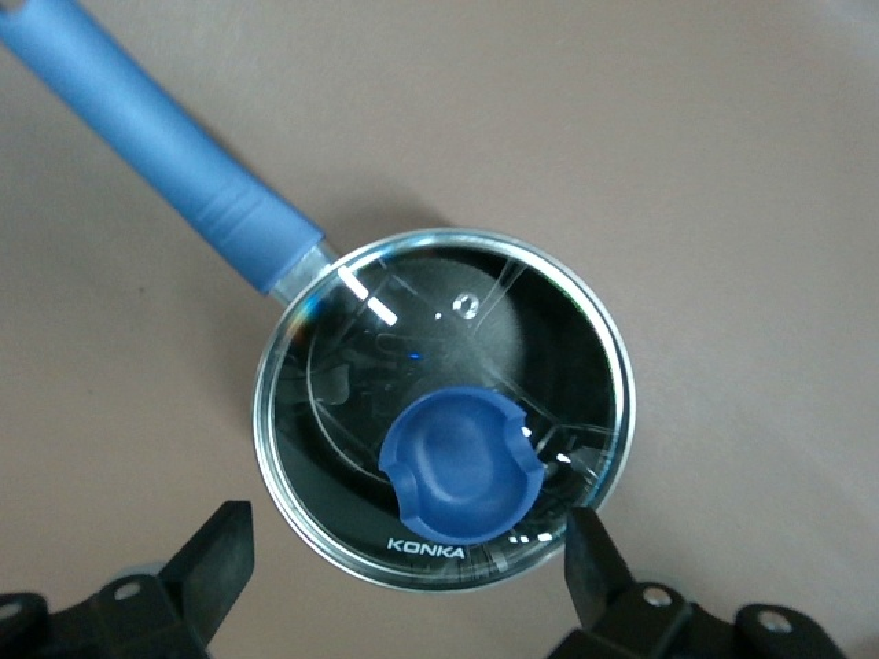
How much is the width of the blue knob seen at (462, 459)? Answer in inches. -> 2.0 in.
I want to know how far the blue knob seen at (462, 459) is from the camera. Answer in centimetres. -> 19.6 cm.
